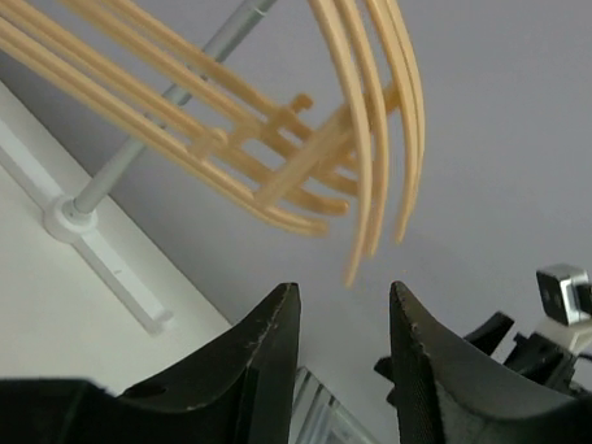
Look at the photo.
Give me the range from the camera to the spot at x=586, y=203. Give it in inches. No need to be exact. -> About 23 in.
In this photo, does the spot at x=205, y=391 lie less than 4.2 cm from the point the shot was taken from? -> no
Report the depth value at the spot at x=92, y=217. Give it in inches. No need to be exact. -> It's roughly 26 in from the lens.
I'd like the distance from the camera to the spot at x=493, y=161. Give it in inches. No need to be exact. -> Estimated at 24 in.
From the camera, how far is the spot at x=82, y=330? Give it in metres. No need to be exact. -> Roughly 0.60 m.
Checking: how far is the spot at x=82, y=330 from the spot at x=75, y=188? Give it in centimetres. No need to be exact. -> 21 cm or so.
